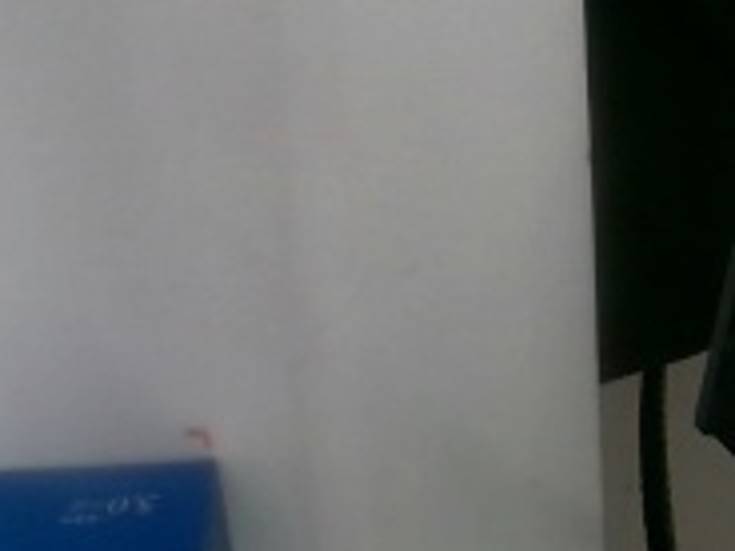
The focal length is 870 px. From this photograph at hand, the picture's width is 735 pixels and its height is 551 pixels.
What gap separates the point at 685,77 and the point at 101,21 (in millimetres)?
241

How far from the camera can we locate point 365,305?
0.311 m

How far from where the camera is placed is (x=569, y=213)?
12.00 inches

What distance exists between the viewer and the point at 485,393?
326 mm

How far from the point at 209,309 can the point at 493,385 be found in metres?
0.104

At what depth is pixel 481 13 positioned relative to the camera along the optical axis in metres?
0.280

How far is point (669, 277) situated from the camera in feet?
1.357

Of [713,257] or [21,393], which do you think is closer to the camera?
[21,393]

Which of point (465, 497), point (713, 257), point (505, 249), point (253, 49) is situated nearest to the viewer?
point (253, 49)

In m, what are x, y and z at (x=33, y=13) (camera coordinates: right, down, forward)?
(-0.110, -0.087, 0.268)

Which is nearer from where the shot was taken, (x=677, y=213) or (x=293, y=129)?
(x=293, y=129)

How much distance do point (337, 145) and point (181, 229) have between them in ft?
0.201

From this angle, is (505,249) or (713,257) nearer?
(505,249)

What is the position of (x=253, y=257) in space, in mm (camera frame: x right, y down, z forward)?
(-40, -6, 303)

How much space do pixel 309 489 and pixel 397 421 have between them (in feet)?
0.142

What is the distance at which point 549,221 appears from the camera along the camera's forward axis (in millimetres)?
305

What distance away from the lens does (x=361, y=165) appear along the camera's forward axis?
0.965 feet

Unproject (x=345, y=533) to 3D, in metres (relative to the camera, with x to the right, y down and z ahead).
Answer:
(-0.010, 0.098, 0.343)

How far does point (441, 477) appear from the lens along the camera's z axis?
33.6cm

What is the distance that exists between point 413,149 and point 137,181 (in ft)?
0.308

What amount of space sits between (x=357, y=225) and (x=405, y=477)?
99 mm

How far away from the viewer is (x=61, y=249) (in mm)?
296

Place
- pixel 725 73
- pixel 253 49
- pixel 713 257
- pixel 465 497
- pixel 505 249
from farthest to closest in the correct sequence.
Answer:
1. pixel 713 257
2. pixel 725 73
3. pixel 465 497
4. pixel 505 249
5. pixel 253 49
